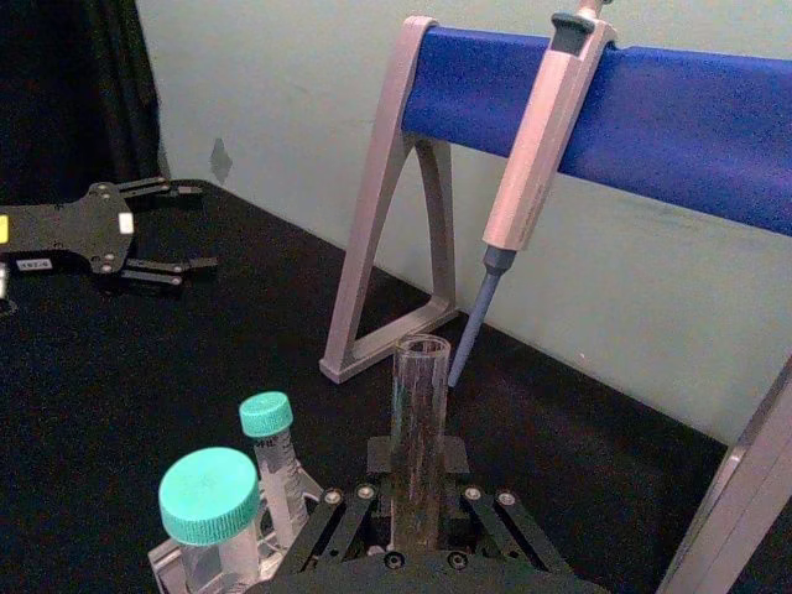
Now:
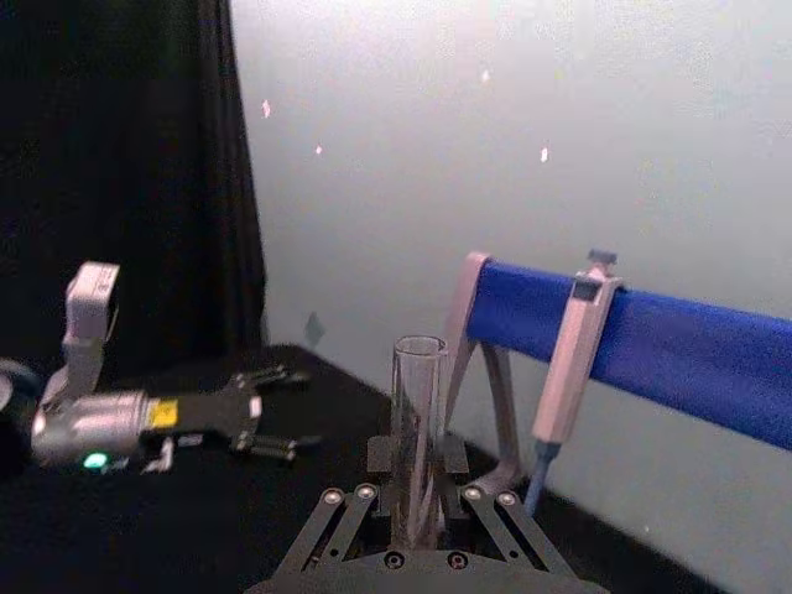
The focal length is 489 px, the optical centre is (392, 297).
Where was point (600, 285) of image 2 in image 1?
[592, 29]
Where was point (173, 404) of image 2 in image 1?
[5, 219]
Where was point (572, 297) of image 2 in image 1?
[550, 51]
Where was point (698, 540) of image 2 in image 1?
[638, 363]
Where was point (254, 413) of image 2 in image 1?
[124, 232]
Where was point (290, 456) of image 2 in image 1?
[176, 280]
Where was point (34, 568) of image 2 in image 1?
out of view
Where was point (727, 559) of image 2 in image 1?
[663, 379]
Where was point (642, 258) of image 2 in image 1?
[627, 30]
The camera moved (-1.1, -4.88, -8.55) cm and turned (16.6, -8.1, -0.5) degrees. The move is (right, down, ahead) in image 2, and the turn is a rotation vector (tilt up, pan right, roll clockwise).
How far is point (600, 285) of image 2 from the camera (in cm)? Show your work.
Same point in image 1: (592, 29)
Lens distortion: small
Without the rotation = (592, 29) rotated by (-16.6, 8.1, 0.5) degrees = (653, 183)
Parallax in y = 183 - 285 = -102 px
Pixels from centre = 183 - 297 = -114 px
Depth = (focal length × move down - pixels from centre × move ahead) / parallax = (489 × (-4.88) - (-114) × (-8.55)) / (-102) = (-2386.32 - 974.7) / (-102) = -3361.02 / (-102) = 33.0 cm
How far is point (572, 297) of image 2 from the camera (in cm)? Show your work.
Same point in image 1: (550, 51)
Lens distortion: small
Without the rotation = (550, 51) rotated by (-16.6, 8.1, 0.5) degrees = (613, 203)
Parallax in y = 203 - 297 = -94 px
Pixels from centre = 203 - 297 = -94 px
Depth = (focal length × move down - pixels from centre × move ahead) / parallax = (489 × (-4.88) - (-94) × (-8.55)) / (-94) = (-2386.32 - 803.7) / (-94) = -3190.02 / (-94) = 33.9 cm
